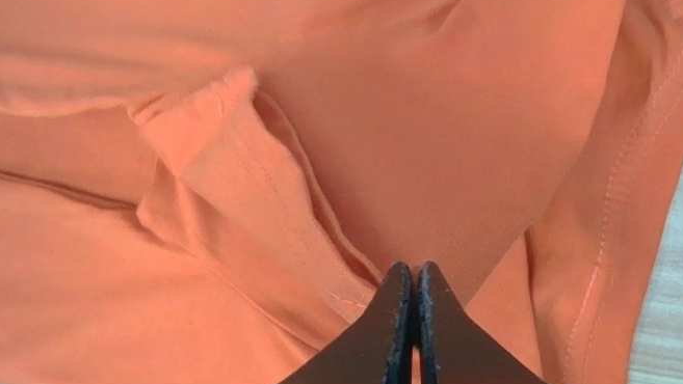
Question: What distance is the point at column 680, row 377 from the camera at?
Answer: 274 millimetres

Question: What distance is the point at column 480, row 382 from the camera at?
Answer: 79 millimetres

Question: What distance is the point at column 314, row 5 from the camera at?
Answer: 300 millimetres

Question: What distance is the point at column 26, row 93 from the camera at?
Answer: 353 millimetres

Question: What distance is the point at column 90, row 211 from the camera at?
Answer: 347 millimetres

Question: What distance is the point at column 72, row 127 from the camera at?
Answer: 347 millimetres

